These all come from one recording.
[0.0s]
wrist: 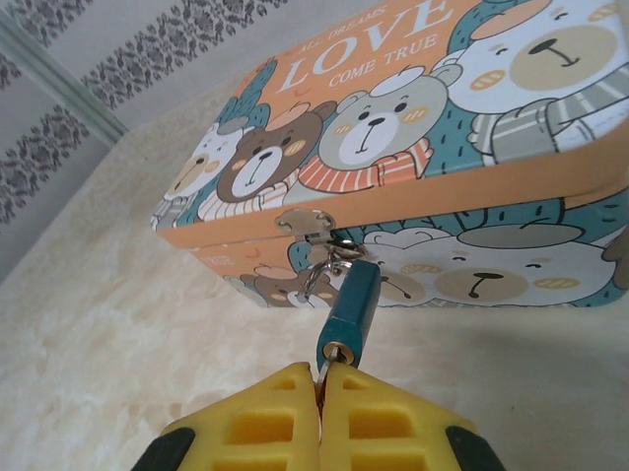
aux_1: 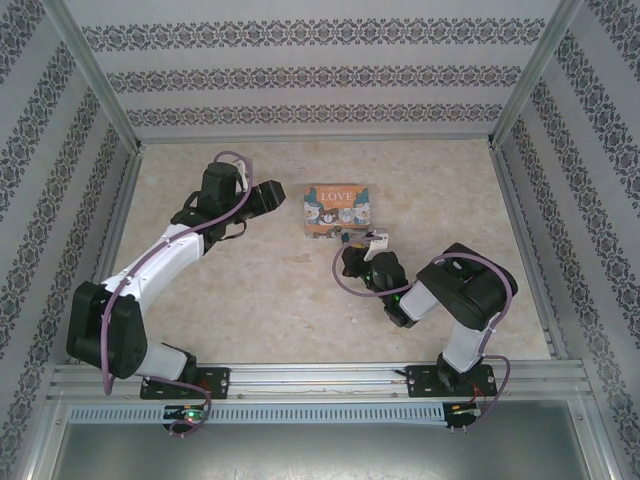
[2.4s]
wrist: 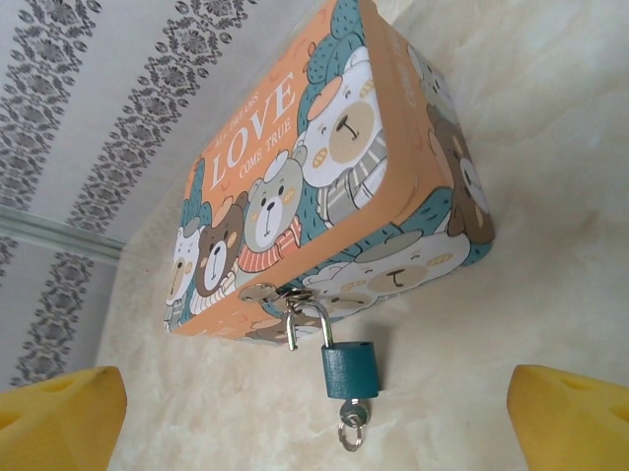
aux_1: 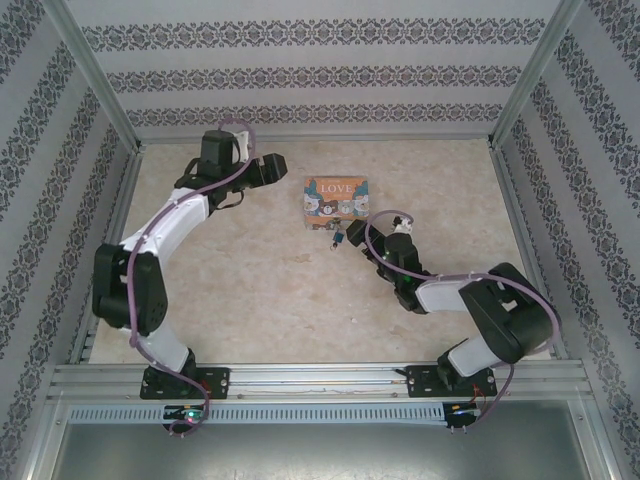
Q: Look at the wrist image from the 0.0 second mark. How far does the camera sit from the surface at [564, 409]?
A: 11.1 cm or so.
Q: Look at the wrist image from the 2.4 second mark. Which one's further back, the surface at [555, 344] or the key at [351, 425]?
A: The key at [351, 425] is further away.
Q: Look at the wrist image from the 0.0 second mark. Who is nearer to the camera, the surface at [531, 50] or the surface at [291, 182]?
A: Looks like the surface at [531, 50].
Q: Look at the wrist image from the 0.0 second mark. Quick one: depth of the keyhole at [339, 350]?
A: Close to 9.7 cm.
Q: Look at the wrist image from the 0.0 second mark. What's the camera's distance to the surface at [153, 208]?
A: The camera is 39.5 cm from the surface at [153, 208].
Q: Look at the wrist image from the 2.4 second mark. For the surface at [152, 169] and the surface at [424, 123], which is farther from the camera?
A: The surface at [152, 169] is farther.
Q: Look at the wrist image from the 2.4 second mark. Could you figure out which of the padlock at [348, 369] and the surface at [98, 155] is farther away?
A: Probably the surface at [98, 155].
